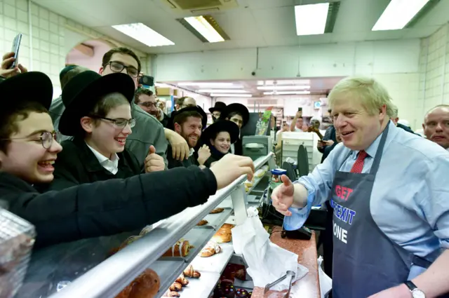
<question>What depth does the camera see the black wide-brim hat at column 90, row 96 at (centimetres)? Return JSON.</question>
<answer>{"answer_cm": 116.3}</answer>
<question>Could you estimate how far the smartphone at column 16, row 50 is from the camera (centimetres)? Return JSON.</question>
<answer>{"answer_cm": 146.7}</answer>
<question>Taking depth into account, what's the distance between the eyeglasses at column 117, row 121 and the smartphone at column 16, row 50 (centimetres)? Return JSON.</question>
<answer>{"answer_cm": 70.0}</answer>
<question>Roughly how long would you say the eyeglasses at column 117, row 121 is (centimetres)? Return JSON.</question>
<answer>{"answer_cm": 17.0}</answer>
